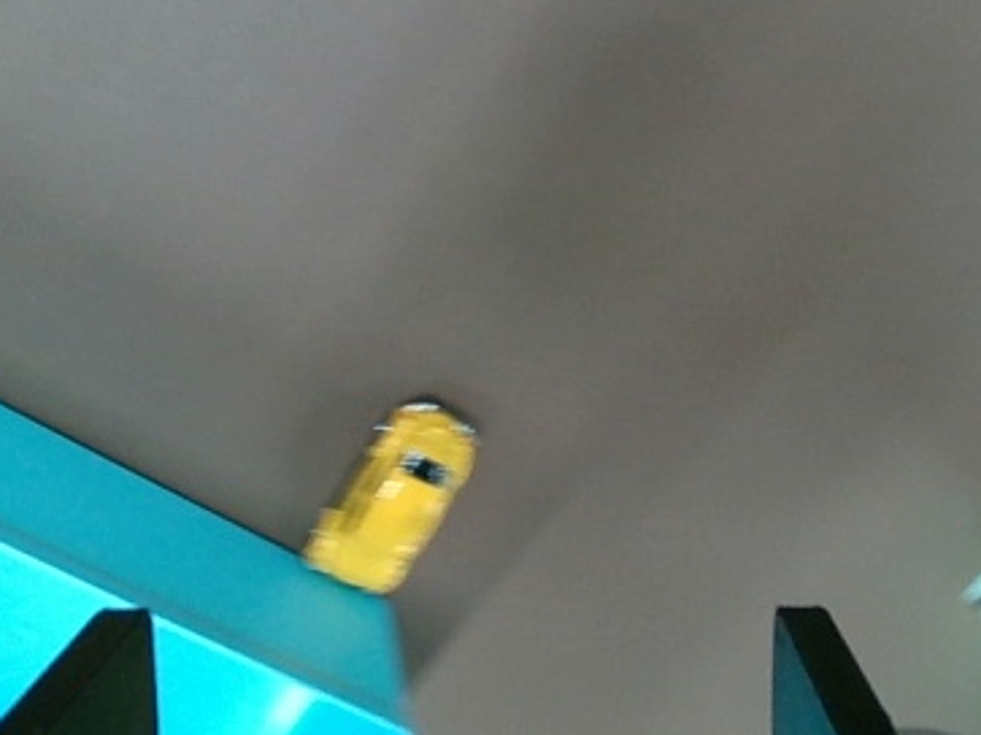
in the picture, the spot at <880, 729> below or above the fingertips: below
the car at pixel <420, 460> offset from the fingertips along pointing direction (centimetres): 33.6
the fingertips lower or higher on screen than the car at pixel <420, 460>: lower
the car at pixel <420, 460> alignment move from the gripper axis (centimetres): 4.5 to the left / 7.9 down
